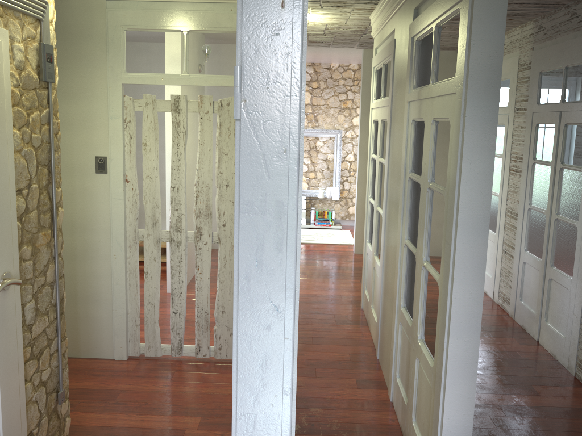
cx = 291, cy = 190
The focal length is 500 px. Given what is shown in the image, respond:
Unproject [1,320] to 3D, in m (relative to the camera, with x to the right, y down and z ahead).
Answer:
(-1.22, 0.55, 2.12)

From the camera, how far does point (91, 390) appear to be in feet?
11.7

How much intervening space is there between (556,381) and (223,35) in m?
5.18

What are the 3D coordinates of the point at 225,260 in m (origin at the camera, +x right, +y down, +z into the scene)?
(-0.51, 0.56, 3.96)

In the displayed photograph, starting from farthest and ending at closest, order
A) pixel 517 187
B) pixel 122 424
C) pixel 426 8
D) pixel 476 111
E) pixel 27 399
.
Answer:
pixel 517 187
pixel 122 424
pixel 426 8
pixel 27 399
pixel 476 111

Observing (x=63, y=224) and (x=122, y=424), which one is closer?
(x=122, y=424)

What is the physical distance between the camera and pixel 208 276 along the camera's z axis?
157 inches

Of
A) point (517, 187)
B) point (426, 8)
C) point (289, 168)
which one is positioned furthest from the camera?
point (517, 187)

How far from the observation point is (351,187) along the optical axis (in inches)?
372

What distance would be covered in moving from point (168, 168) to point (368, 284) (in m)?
2.44

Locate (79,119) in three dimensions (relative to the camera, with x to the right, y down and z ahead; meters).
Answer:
(-1.60, -0.53, 3.80)

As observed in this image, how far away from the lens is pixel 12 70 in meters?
2.20

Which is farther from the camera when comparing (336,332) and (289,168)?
(336,332)

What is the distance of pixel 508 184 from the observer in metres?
5.35

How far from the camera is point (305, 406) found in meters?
3.46

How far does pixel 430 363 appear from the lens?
8.45 feet

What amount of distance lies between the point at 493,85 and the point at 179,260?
107 inches

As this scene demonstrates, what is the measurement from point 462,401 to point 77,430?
2.33 metres

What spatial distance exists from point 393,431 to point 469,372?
3.88ft

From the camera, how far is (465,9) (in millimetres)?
2136

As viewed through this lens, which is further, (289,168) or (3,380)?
(3,380)

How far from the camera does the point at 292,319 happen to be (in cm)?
102

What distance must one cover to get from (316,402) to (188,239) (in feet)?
5.04
